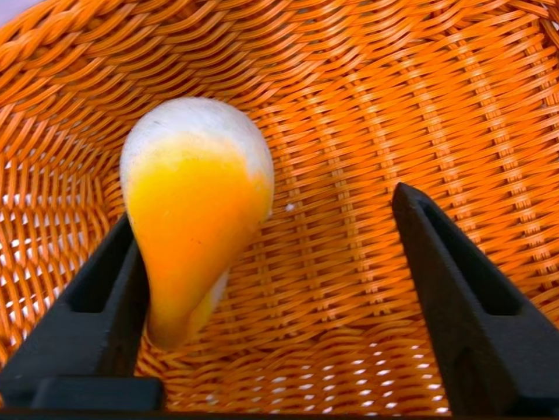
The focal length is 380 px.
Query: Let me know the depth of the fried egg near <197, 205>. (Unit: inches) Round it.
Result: 3
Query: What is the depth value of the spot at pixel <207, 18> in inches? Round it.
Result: 7
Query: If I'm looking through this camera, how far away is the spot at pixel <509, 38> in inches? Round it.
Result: 7
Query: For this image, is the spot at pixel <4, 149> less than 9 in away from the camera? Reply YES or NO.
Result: YES
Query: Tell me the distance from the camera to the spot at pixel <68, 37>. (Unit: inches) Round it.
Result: 6
